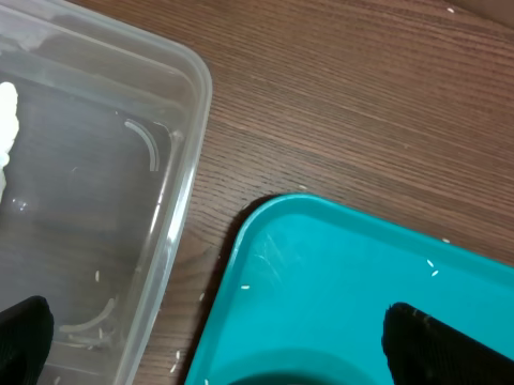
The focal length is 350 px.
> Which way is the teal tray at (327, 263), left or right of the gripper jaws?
Right.
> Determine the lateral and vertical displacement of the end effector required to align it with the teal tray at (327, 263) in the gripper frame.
Right: 8.2 cm, down: 9.0 cm.
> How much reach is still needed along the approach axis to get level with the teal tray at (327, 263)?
Around 14.1 cm.
